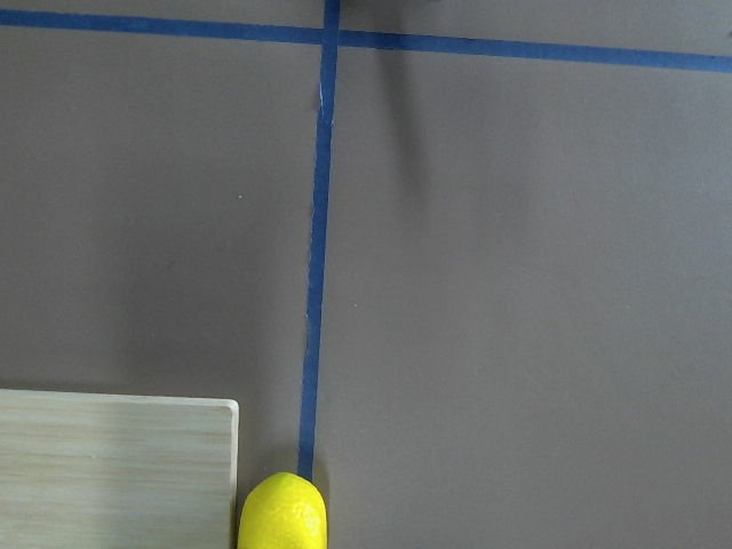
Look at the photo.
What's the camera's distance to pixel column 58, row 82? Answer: about 33.7 centimetres
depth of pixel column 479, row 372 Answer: about 34.9 centimetres
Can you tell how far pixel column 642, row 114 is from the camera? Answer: about 34.7 centimetres
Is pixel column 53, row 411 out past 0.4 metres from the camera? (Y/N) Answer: N
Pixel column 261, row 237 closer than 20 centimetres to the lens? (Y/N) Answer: N
